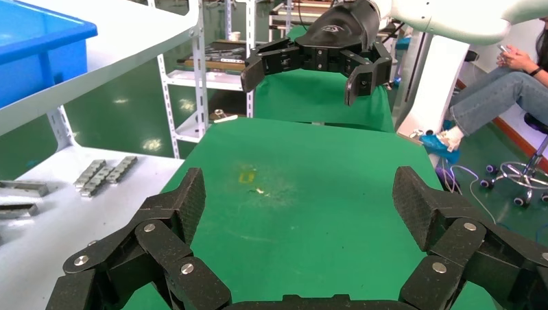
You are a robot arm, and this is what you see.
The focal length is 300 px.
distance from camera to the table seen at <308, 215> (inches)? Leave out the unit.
22.3
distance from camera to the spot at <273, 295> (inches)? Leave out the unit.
16.8
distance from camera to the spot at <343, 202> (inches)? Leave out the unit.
23.6
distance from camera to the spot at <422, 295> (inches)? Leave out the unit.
3.0
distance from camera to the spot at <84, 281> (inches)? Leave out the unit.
3.4
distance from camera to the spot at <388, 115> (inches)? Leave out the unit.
49.2
